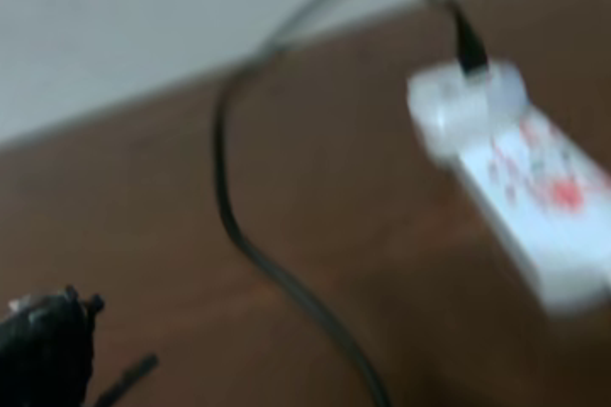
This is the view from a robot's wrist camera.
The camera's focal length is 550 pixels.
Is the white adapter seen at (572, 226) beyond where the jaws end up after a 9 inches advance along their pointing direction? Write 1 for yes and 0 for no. 0
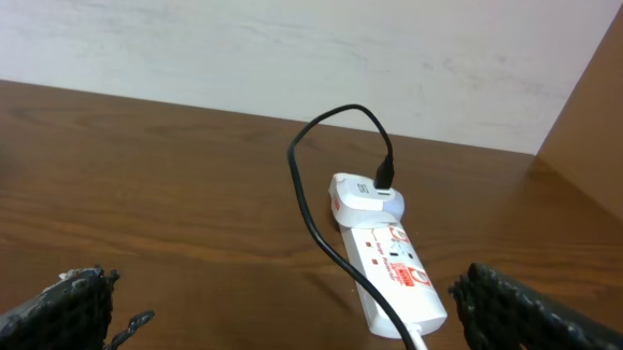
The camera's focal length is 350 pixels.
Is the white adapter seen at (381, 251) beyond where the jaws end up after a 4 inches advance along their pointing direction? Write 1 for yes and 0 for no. 1
